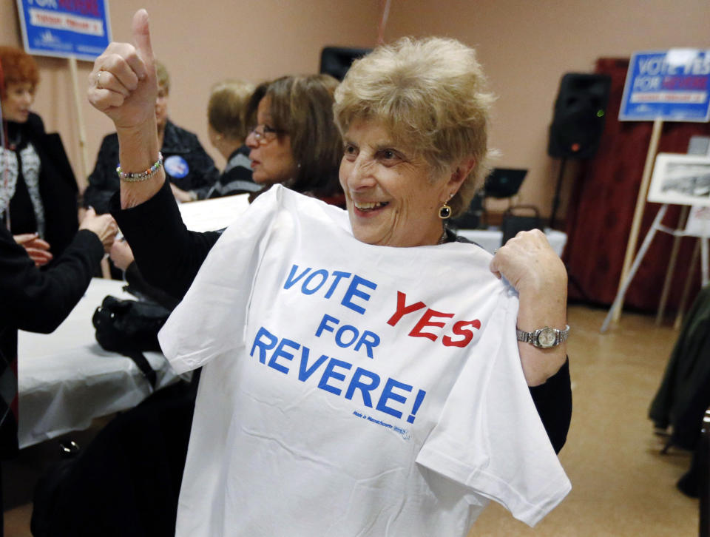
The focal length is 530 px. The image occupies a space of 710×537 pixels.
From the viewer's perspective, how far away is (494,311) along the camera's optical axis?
2.82 feet

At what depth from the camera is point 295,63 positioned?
456 cm

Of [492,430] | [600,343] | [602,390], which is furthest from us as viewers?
[600,343]

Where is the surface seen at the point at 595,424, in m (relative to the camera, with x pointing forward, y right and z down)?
(2.97, 1.34, 0.87)

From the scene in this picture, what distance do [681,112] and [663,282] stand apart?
1.56 metres

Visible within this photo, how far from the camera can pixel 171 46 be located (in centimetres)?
361

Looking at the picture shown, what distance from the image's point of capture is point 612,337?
4.41 metres

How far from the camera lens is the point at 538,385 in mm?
815

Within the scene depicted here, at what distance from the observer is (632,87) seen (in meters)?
4.62

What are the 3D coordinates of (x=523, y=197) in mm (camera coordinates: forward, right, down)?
(5504, 1743, -732)

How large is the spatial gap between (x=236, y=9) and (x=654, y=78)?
343cm

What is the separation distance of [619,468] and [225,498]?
2.28 metres

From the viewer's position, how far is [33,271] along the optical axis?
1.18 meters

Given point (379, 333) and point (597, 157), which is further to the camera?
point (597, 157)

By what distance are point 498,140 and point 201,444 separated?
15.8ft

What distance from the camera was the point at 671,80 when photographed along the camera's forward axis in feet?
14.3

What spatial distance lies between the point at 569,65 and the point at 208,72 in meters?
3.26

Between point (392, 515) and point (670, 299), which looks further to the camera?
point (670, 299)

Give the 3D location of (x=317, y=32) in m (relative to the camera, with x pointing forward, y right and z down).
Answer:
(4.36, -0.31, -1.93)

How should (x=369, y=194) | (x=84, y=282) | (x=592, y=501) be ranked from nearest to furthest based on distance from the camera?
(x=369, y=194)
(x=84, y=282)
(x=592, y=501)

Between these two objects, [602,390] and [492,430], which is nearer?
[492,430]

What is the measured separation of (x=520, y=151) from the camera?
17.5ft

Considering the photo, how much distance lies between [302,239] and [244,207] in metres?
0.22
